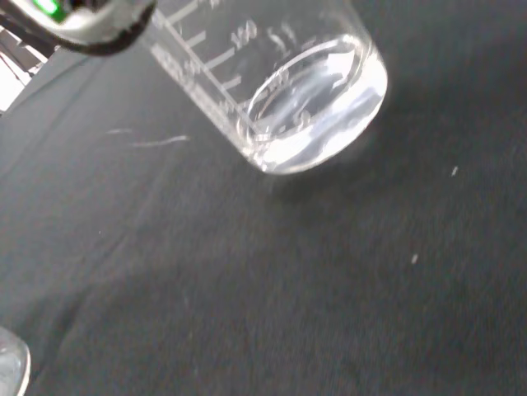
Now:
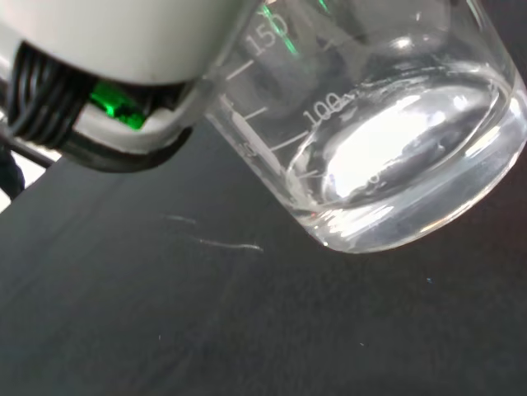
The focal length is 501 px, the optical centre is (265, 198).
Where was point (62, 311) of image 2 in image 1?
[14, 232]
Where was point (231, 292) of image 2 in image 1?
[161, 179]
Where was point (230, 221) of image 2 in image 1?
[162, 121]
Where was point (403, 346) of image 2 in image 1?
[303, 182]
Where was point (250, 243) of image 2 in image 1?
[178, 135]
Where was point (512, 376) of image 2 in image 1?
[390, 182]
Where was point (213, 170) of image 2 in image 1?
[147, 82]
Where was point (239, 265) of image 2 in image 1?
[168, 156]
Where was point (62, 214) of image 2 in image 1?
[12, 154]
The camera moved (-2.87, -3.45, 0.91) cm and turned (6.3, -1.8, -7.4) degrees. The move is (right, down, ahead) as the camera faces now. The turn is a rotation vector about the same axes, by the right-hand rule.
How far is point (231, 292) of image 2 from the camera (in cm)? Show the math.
Match in image 1: (161, 179)
Lens distortion: small
Corrected for the turn = (161, 179) rotated by (-6.3, 1.8, 7.4) degrees = (177, 222)
Shift in y = 222 - 292 = -70 px
Pixels from centre = 222 - 198 = 24 px
Depth = (focal length × move down - pixels from centre × move ahead) / shift = (501 × (-3.45) - 24 × 0.91) / (-70) = (-1728.45 - 21.84) / (-70) = -1750.29 / (-70) = 25.0 cm
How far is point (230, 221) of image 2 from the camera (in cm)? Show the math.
Match in image 1: (162, 121)
Lens distortion: small
Corrected for the turn = (162, 121) rotated by (-6.3, 1.8, 7.4) degrees = (186, 165)
Shift in y = 165 - 221 = -56 px
Pixels from centre = 165 - 198 = -33 px
Depth = (focal length × move down - pixels from centre × move ahead) / shift = (501 × (-3.45) - (-33) × 0.91) / (-56) = (-1728.45 - (-30.03)) / (-56) = -1698.42 / (-56) = 30.3 cm
